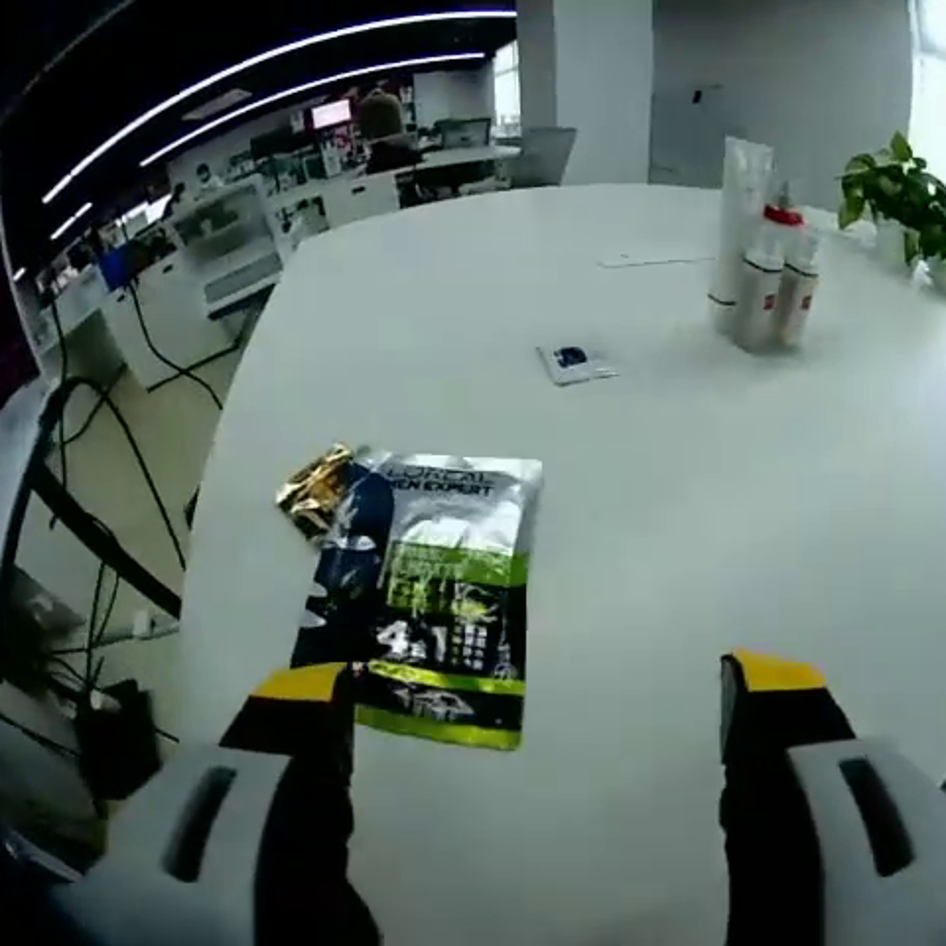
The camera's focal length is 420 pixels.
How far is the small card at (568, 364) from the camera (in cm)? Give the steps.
Real span ≈ 5.0 cm
Endpoints: (544, 366), (607, 362)
Span in pixels = √((607 − 544)² + (366 − 362)²) = 63 px
Distance = focal length × real span ÷ span in pixels = 420 × 5.0 ÷ 63 = 33.3 cm
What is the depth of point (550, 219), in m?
0.62
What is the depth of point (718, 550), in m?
0.20
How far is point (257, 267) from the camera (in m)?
1.25
